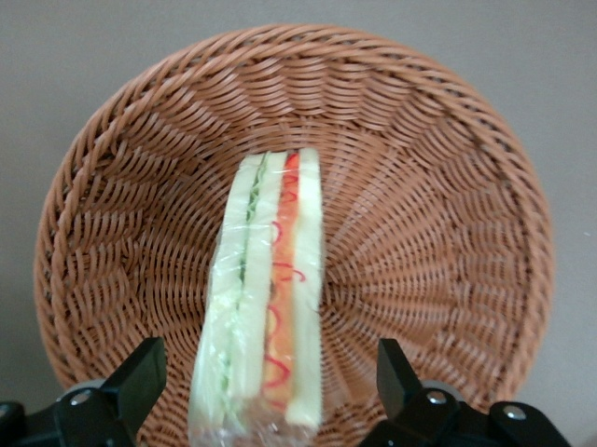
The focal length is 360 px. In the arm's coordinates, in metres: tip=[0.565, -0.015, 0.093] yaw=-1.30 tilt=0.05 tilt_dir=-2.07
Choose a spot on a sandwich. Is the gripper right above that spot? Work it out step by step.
Sandwich: at (270, 306)
Going straight down, the gripper lands at: (274, 344)
Gap right in the image: about 0.000 m
Gap up in the image: about 0.021 m
Image right, in the arm's axes = (cos(yaw), sin(yaw)) = (cos(-1.30), sin(-1.30)) = (0.267, -0.964)
Image up, in the arm's axes = (-sin(yaw), cos(yaw)) = (0.964, 0.267)
Move = gap right * image right + gap up * image up = 0.000 * (0.267, -0.964) + 0.021 * (0.964, 0.267) = (0.020, 0.006) m
Goal = tip + move = (0.565, -0.015) + (0.020, 0.006) = (0.585, -0.009) m
Distance to move = sqrt(0.020^2 + 0.006^2) = 0.021 m
Lined up (within 0.02 m)? 0.021 >= 0.02, so no
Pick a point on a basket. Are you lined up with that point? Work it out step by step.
Basket: at (449, 186)
Going straight down, the gripper lands at: (274, 344)
Gap right in the image: about 0.110 m
Gap up in the image: about 0.063 m
Image right, in the arm's axes = (cos(yaw), sin(yaw)) = (cos(-1.30), sin(-1.30)) = (0.267, -0.964)
Image up, in the arm's axes = (-sin(yaw), cos(yaw)) = (0.964, 0.267)
Move = gap right * image right + gap up * image up = 0.110 * (0.267, -0.964) + 0.063 * (0.964, 0.267) = (0.090, -0.089) m
Goal = tip + move = (0.565, -0.015) + (0.090, -0.089) = (0.655, -0.104) m
Distance to move = sqrt(0.090^2 + (-0.089)^2) = 0.127 m
Lined up (within 0.02 m)? 0.127 >= 0.02, so no
